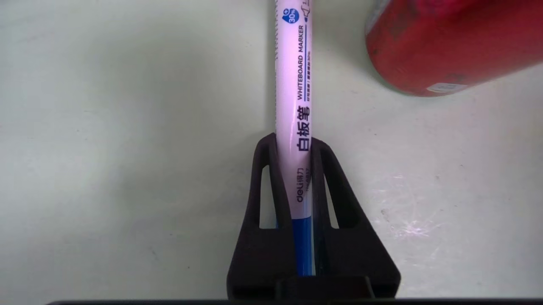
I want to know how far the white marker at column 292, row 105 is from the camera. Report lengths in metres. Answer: 0.111 m
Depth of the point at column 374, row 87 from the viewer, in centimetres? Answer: 12.2 cm
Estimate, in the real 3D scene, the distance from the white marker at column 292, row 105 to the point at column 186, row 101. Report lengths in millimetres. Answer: 51 mm
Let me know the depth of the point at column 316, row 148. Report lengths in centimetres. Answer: 11.2 cm
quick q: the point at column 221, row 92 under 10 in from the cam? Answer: yes
